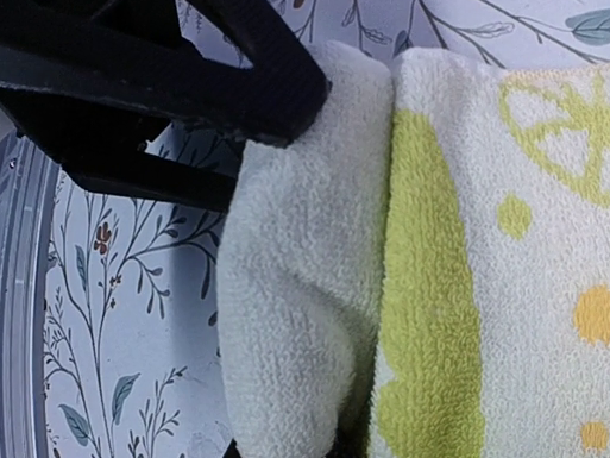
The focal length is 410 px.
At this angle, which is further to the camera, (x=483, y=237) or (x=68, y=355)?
(x=68, y=355)

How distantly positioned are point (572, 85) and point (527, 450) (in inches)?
3.29

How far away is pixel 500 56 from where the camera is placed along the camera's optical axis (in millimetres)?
102

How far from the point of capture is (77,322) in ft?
0.57

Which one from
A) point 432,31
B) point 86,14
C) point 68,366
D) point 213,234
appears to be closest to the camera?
point 86,14

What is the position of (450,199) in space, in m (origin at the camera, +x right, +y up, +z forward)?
(0.031, 0.006, 0.084)

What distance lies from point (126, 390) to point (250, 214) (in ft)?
0.37

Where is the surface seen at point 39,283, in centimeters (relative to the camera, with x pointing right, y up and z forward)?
(-16.1, -3.3, 20.9)

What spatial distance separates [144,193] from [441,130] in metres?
0.09

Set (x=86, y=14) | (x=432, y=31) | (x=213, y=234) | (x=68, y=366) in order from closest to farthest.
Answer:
(x=86, y=14) → (x=432, y=31) → (x=213, y=234) → (x=68, y=366)

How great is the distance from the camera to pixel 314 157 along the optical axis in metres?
0.08

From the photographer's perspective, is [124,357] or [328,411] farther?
[124,357]

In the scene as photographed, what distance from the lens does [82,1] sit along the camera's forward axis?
0.225 ft

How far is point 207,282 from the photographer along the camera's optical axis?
136 mm

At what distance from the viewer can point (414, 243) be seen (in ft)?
0.26

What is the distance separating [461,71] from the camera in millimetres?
97

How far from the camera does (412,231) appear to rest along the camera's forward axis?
0.266 ft

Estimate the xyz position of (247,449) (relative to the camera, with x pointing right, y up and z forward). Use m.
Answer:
(-0.010, -0.042, 0.068)

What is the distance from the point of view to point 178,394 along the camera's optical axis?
0.13m

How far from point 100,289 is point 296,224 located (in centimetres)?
13.4

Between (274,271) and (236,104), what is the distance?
0.03m

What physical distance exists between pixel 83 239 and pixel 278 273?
0.16 m

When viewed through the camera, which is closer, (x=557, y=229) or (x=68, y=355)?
(x=557, y=229)
